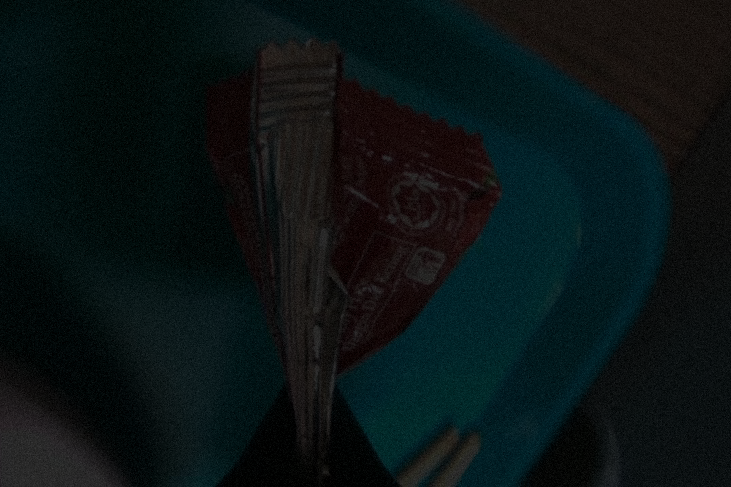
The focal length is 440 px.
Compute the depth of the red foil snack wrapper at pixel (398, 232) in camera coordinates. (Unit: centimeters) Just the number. 7.6
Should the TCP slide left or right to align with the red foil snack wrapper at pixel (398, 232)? right
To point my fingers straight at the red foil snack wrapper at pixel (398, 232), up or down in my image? up
